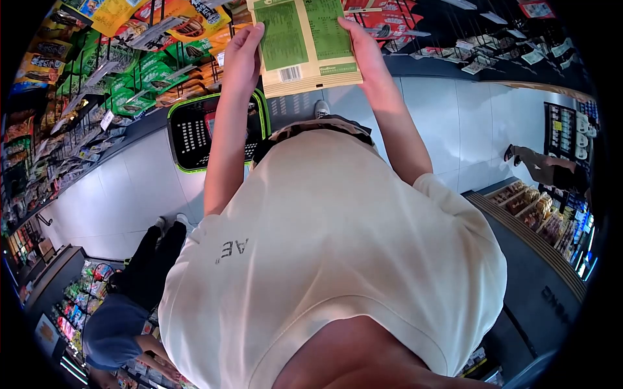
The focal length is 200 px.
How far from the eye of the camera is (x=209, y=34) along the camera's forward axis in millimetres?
419

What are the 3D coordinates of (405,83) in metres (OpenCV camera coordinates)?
(0.750, -0.716, 1.165)

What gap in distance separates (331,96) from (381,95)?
1.04m

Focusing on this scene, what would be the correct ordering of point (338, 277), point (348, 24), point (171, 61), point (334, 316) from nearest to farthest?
point (334, 316) < point (338, 277) < point (348, 24) < point (171, 61)

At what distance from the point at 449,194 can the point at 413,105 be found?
1.43 metres

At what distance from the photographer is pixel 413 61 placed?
0.96 meters

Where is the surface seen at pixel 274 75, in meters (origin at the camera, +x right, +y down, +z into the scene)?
(-0.041, -0.161, 0.266)

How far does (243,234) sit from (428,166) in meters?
0.34

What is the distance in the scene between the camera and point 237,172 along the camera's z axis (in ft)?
1.09

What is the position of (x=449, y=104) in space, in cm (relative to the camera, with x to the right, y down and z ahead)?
(120.5, -64.0, 119.6)

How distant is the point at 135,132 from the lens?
3.976ft

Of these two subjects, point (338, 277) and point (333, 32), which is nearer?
point (338, 277)

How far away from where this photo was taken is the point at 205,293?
5.98 inches

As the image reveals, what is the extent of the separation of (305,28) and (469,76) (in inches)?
65.70

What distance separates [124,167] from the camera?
1326 mm

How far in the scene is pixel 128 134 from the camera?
1117mm

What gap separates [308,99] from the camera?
1.22 meters

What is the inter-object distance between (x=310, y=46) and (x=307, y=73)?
43 millimetres

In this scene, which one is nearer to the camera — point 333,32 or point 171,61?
point 333,32

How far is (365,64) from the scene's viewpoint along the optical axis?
0.790 ft

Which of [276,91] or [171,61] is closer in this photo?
[276,91]

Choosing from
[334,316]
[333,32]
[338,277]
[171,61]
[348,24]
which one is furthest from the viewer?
[171,61]

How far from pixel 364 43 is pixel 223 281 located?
0.33 metres
